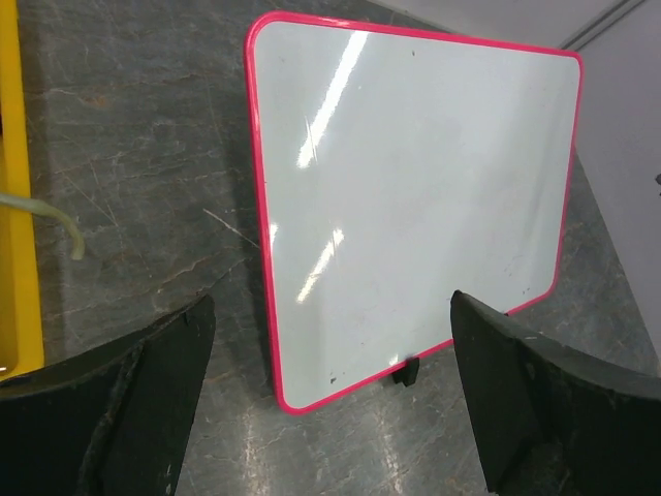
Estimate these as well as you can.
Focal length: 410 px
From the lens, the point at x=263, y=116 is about 10.3 inches away.
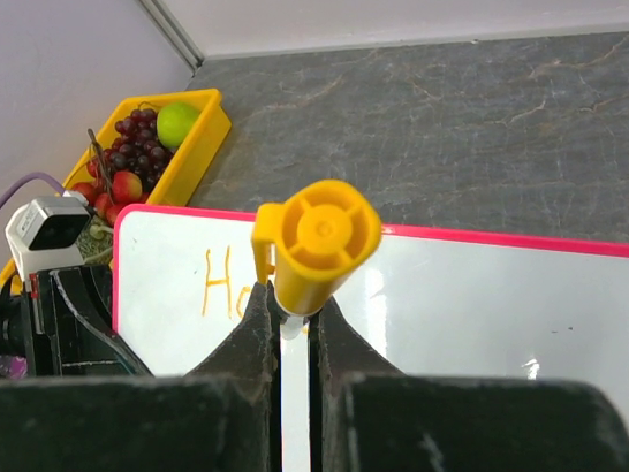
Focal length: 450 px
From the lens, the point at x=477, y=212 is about 17.4 inches away.
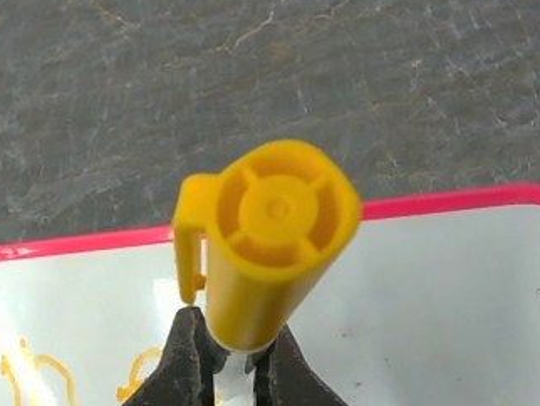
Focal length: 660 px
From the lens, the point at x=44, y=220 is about 18.9 inches away.
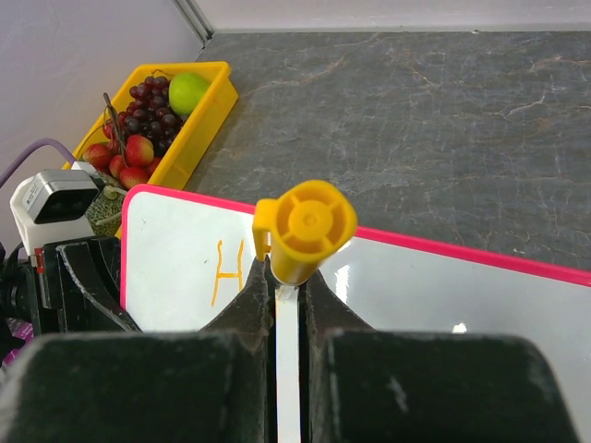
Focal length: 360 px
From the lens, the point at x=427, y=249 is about 6.8 inches away.
